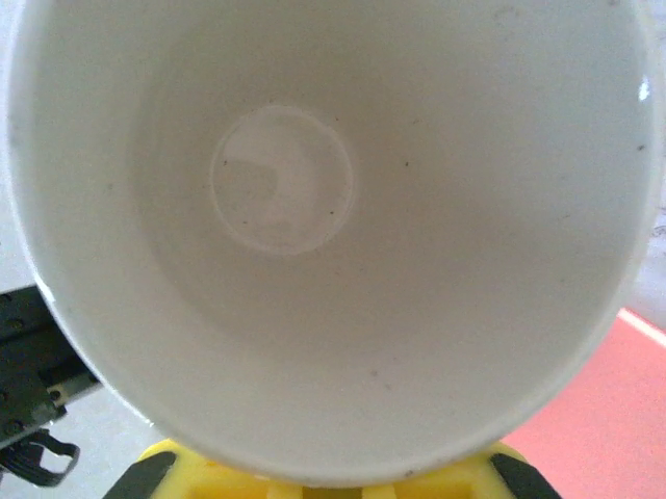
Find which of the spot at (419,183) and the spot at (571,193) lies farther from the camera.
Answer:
The spot at (419,183)
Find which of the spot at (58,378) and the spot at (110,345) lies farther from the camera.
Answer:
The spot at (58,378)
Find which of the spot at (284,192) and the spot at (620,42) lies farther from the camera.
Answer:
The spot at (284,192)
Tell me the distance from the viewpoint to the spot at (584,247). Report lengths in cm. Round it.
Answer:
7 centimeters
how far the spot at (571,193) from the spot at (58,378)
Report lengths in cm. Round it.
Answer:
23 centimeters
